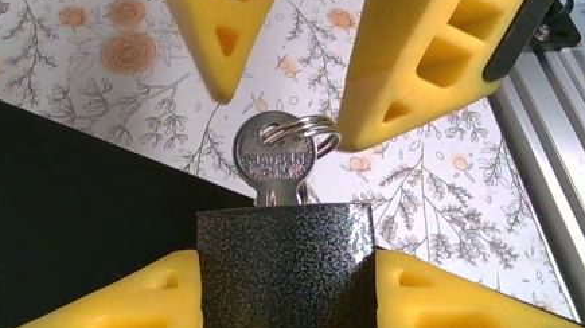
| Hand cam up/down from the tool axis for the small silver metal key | Up. |
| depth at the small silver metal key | 4 inches. |
